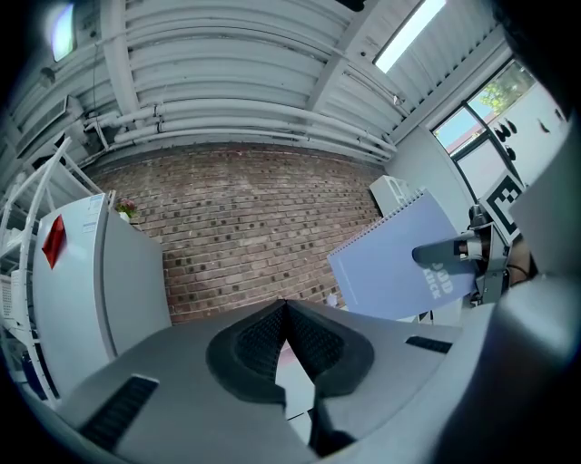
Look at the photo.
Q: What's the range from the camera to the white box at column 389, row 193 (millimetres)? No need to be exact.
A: roughly 1426 millimeters
